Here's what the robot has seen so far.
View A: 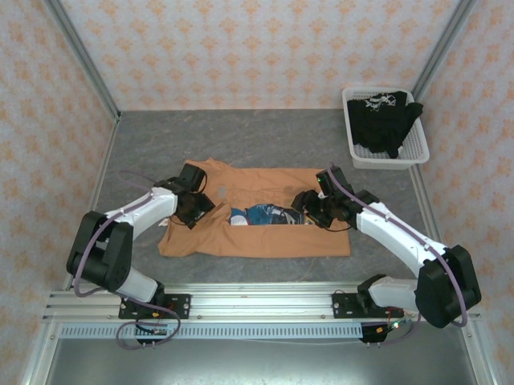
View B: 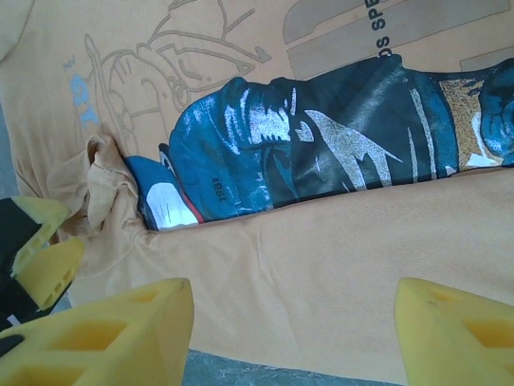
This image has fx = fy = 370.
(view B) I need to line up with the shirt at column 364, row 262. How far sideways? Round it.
About 4 cm to the right, I think.
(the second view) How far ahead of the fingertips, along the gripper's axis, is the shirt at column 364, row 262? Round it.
8 cm along the approach axis.
